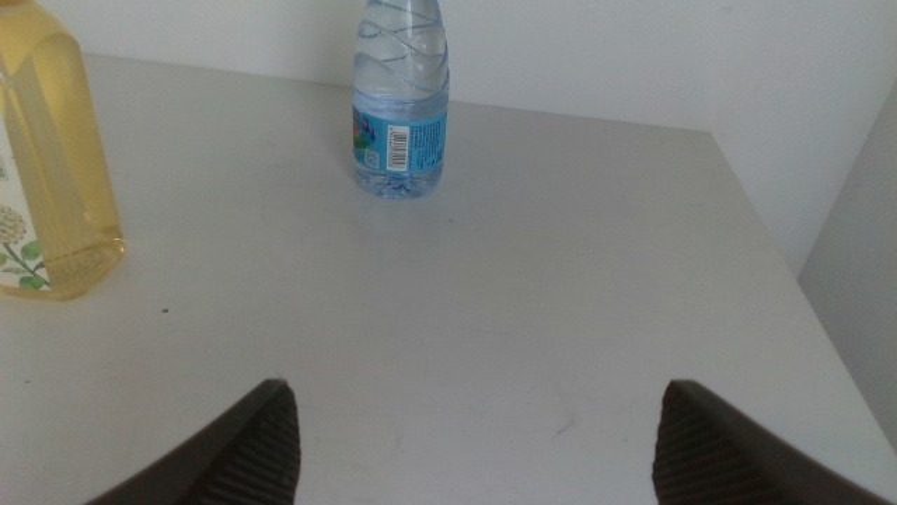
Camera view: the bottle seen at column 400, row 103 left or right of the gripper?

Looks like left.

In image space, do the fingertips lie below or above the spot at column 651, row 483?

The fingertips appear above the spot at column 651, row 483 in the image.

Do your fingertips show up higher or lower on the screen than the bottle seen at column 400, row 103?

In the picture, the fingertips appear lower than the bottle seen at column 400, row 103.

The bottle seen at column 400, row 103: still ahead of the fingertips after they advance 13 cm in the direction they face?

Yes

